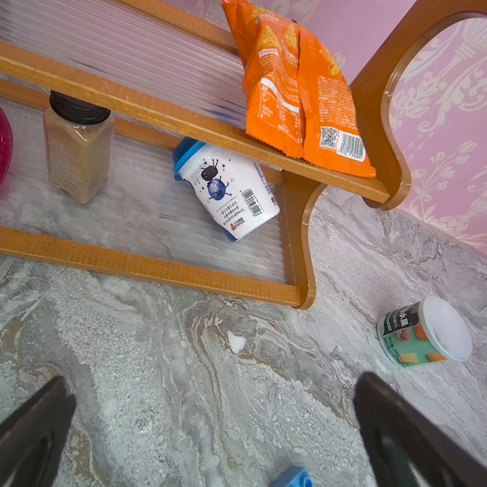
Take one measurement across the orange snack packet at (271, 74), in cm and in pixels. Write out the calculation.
True span ≈ 11.4 cm
Edge pixels: (259, 7), (287, 155)
Span in pixels = √((287 − 259)² + (155 − 7)²) = 151 px
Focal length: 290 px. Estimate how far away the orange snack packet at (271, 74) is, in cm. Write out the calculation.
Distance from the camera = focal length × true span / span in pixels = 290 × 11.4 / 151 = 21.9 cm
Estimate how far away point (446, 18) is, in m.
0.229
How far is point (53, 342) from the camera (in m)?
0.234
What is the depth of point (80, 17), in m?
0.218
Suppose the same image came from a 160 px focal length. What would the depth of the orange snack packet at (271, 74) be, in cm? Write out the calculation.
Distance from the camera = focal length × true span / span in pixels = 160 × 11.4 / 151 = 12.1 cm
